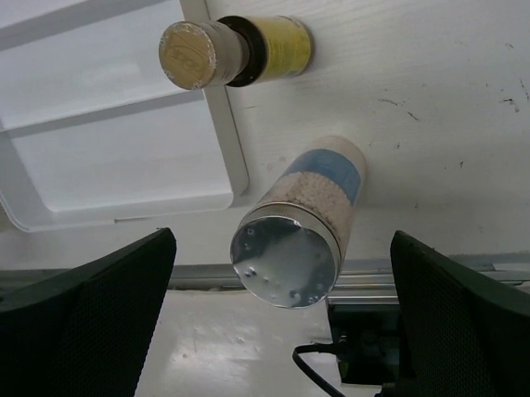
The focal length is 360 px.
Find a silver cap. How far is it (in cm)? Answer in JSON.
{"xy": [285, 254], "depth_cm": 18.2}
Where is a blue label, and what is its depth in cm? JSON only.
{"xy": [322, 161], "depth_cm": 23.3}
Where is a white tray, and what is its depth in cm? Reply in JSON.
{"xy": [106, 143], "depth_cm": 36.2}
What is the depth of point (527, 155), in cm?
27.2
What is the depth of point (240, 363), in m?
0.44
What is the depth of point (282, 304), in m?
0.20
